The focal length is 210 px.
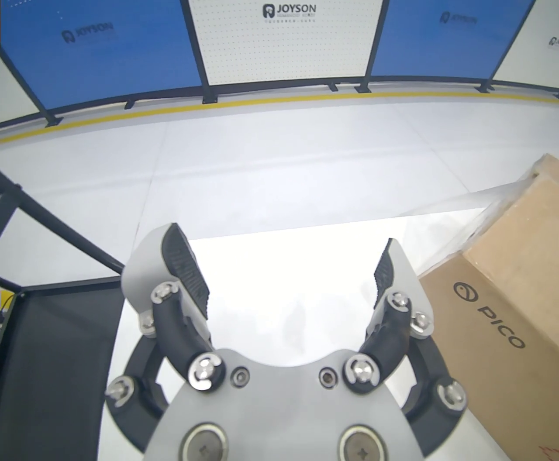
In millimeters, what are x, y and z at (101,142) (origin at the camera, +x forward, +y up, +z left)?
(1575, 698, 1458)

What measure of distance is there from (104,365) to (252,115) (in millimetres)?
1884

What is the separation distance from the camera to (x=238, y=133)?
1.644 metres

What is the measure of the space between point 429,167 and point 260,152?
120.9 cm

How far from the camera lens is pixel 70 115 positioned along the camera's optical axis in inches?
71.72

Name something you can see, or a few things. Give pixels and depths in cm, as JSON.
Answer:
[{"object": "box", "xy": [502, 287], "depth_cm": 13.9}]

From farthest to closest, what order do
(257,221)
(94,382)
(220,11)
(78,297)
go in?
1. (220,11)
2. (257,221)
3. (78,297)
4. (94,382)

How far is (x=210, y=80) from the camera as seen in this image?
1.828 meters

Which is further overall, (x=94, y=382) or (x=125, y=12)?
(x=125, y=12)

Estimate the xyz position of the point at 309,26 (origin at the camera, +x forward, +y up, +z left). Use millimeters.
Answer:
(1606, 1665, -194)

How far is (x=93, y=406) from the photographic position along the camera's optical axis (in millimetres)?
409

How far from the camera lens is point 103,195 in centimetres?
126.6

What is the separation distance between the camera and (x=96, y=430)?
1.264ft

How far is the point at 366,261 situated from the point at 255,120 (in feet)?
5.805

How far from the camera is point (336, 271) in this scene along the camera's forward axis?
31.8 centimetres

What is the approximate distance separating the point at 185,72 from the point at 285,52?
88.4 centimetres

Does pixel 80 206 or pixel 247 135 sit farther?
pixel 247 135

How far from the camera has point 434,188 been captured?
1.341 meters
